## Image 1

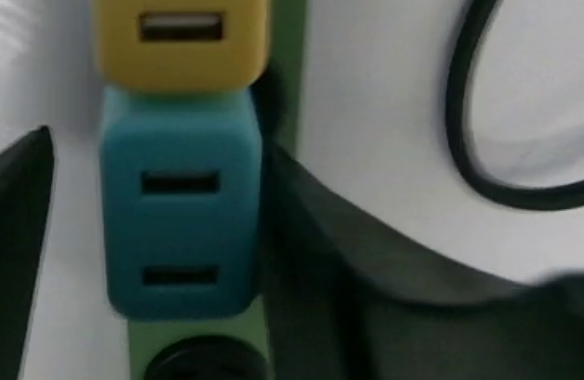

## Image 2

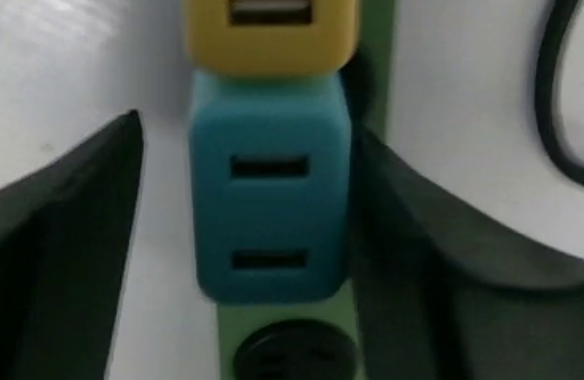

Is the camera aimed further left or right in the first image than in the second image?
Right.

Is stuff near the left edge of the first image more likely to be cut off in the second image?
No.

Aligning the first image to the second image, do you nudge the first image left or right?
Right.

